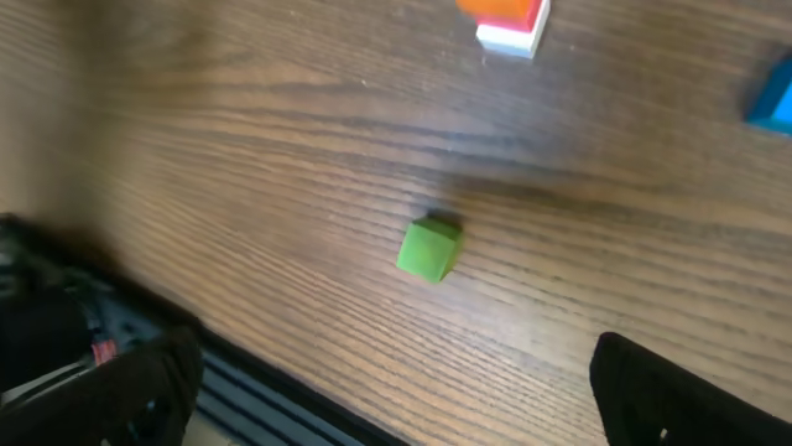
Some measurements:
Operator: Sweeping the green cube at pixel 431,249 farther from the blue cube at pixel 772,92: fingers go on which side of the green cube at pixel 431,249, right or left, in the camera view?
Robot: Right
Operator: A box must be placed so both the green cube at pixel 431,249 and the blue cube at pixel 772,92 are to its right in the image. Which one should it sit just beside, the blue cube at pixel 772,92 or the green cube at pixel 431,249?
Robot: The green cube
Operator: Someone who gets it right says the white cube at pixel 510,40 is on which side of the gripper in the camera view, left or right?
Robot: Right
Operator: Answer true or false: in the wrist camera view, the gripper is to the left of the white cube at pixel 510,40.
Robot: True
